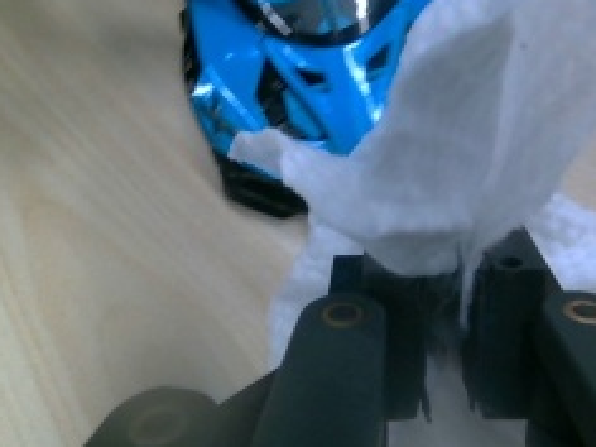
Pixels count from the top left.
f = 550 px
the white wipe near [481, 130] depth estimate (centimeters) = 7.0
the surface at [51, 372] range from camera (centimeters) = 12.5
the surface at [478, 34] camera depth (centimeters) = 6.3
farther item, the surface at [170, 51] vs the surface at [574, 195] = surface at [170, 51]
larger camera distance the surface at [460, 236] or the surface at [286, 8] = surface at [286, 8]
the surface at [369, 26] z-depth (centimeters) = 11.1
